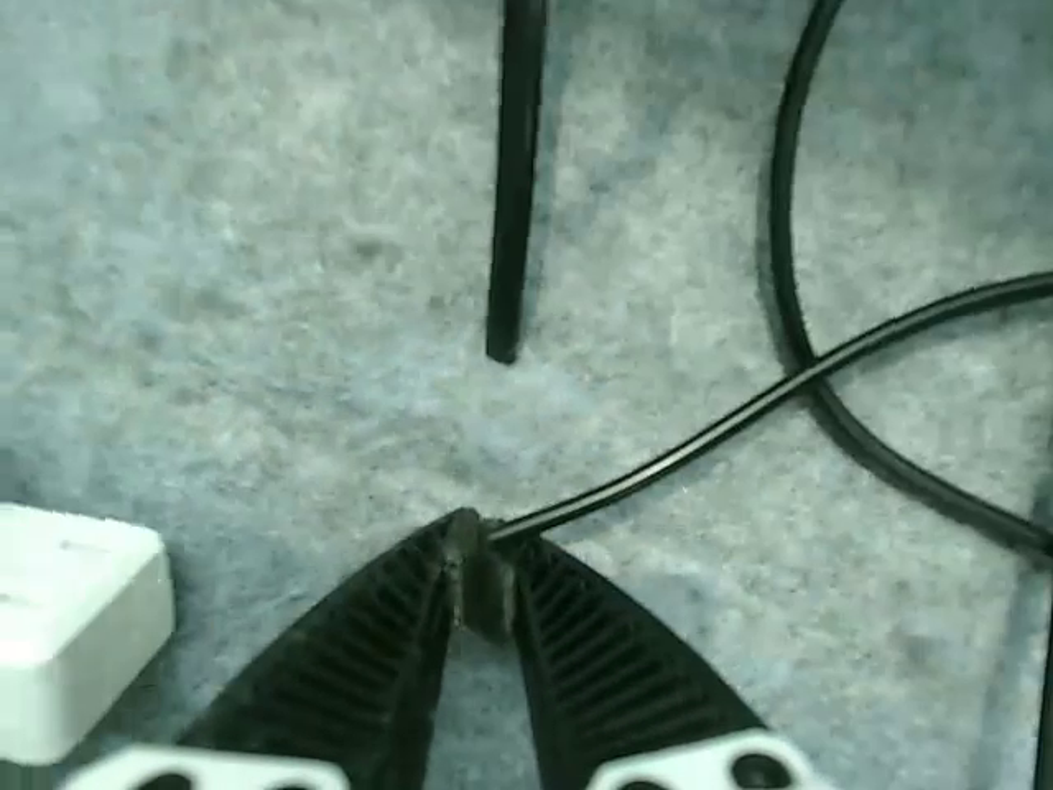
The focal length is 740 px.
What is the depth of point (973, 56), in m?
0.113
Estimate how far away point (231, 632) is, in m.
0.124
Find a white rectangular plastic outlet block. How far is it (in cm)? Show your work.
Location: (86, 583)
Edges: (87, 517), (87, 734)
Span in pixels = 734 - 517 = 217 px
Real span ≈ 3.2 cm
Distance from the camera = focal length × real span / span in pixels = 740 × 3.2 / 217 = 10.9 cm
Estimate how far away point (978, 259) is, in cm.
11.7
